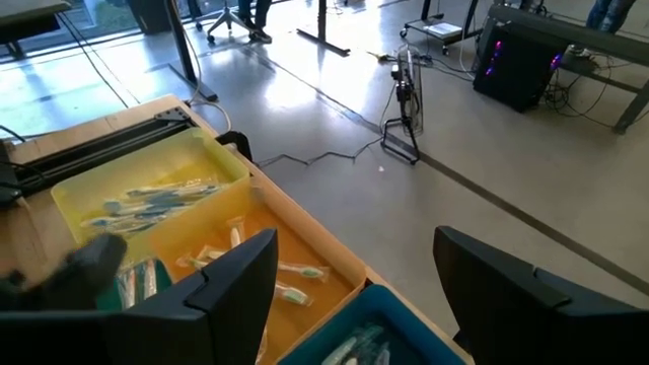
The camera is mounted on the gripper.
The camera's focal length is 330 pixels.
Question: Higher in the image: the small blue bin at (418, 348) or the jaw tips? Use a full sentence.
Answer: In the image, the jaw tips appear higher than the small blue bin at (418, 348).

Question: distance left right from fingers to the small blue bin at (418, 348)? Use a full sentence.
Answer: The lateral shift required before the jaws line up with the small blue bin at (418, 348) is 9.3 cm right.

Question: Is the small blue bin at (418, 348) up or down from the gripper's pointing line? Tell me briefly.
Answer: The gripper should go down.

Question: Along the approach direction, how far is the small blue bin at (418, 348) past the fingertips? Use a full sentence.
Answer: Measured along the approach axis, the fingertips are short of the small blue bin at (418, 348) by 19.9 cm.

